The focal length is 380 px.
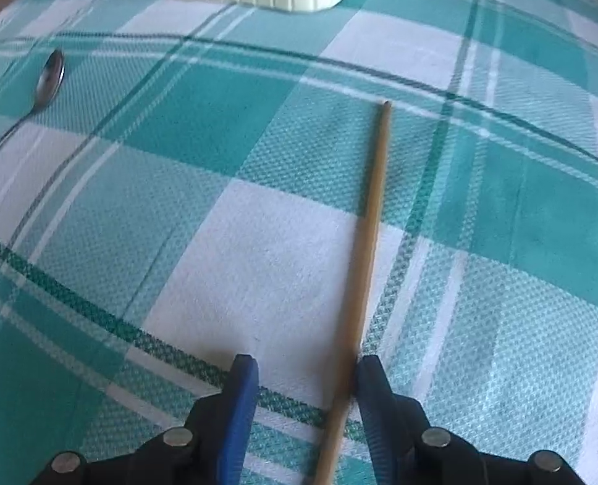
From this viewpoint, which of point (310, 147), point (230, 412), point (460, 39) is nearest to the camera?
point (230, 412)

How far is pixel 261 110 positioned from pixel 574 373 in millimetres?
190

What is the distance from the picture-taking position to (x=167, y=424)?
0.384 feet

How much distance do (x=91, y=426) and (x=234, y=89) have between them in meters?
0.18

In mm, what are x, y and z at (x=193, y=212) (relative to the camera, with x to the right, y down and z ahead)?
(-45, -13, 158)

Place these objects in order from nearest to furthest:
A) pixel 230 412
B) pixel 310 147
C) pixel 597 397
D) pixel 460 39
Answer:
pixel 230 412, pixel 597 397, pixel 310 147, pixel 460 39

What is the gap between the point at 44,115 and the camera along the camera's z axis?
0.20m

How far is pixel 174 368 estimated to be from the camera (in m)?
0.13

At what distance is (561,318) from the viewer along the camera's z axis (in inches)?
5.05

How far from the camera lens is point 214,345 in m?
0.13

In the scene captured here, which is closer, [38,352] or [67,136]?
[38,352]

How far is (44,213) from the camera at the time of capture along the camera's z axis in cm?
16.1

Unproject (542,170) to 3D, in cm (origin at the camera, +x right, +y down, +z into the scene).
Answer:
(12.4, -3.9, 16.4)

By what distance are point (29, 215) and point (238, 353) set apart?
0.442ft

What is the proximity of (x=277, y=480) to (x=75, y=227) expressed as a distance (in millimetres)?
139

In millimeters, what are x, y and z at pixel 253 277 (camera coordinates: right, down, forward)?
(-17, 13, 143)

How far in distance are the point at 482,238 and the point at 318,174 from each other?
0.08 m

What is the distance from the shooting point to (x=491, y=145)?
172 mm

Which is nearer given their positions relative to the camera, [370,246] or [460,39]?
[370,246]

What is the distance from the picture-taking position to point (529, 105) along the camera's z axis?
0.19 metres

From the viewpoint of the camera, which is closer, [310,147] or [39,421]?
[39,421]

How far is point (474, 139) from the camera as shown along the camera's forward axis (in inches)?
6.83

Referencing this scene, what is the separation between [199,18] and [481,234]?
0.24 metres
